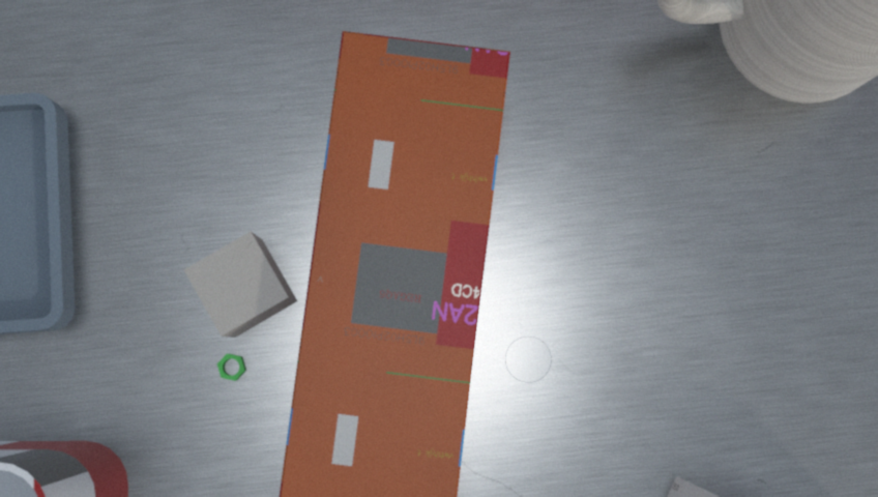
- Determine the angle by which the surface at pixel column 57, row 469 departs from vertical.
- roughly 0 deg
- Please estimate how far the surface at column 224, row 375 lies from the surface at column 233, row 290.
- roughly 4.0 centimeters
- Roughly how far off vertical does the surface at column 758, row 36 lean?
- roughly 0 deg
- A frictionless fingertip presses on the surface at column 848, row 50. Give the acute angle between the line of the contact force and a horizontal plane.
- roughly 0 deg
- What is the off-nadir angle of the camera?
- roughly 6 deg
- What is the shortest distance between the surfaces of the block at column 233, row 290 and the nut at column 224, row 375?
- roughly 0.6 centimeters
